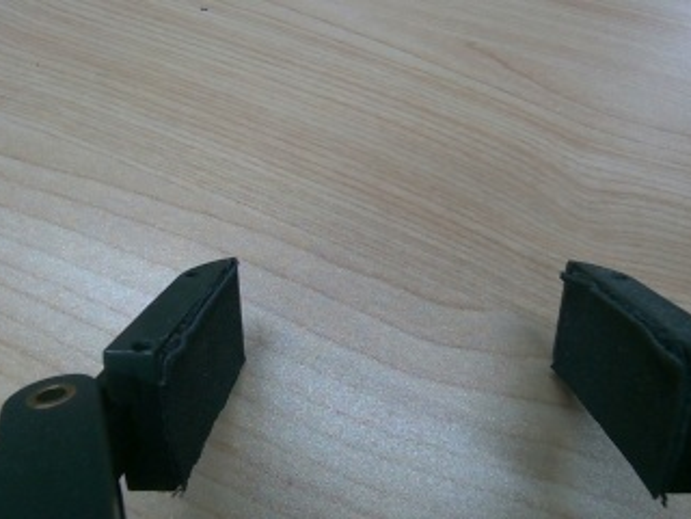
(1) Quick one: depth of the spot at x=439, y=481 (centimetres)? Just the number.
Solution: 9.4
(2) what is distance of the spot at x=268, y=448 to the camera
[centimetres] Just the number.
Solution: 9.8
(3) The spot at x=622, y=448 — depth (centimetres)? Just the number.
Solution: 7.2
